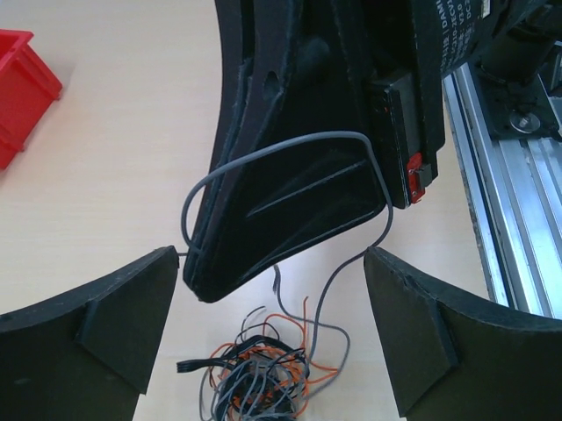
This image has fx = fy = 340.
<question>What's the camera's distance to the spot at x=370, y=65?</question>
<answer>Approximately 10.6 centimeters.</answer>
<question>What's the distance between the spot at x=422, y=250 and the spot at x=467, y=167?</question>
<answer>Approximately 11.3 centimeters.</answer>
<question>how much farther is the spot at x=467, y=167 compared to the spot at x=401, y=189</question>
<answer>Approximately 24.1 centimeters.</answer>
<question>What's the depth to the spot at x=538, y=364?</question>
<answer>Approximately 5.2 centimeters.</answer>
<question>Please tell me whether the spot at x=507, y=80 or the spot at x=388, y=146 is farther from the camera.</question>
<answer>The spot at x=507, y=80.</answer>
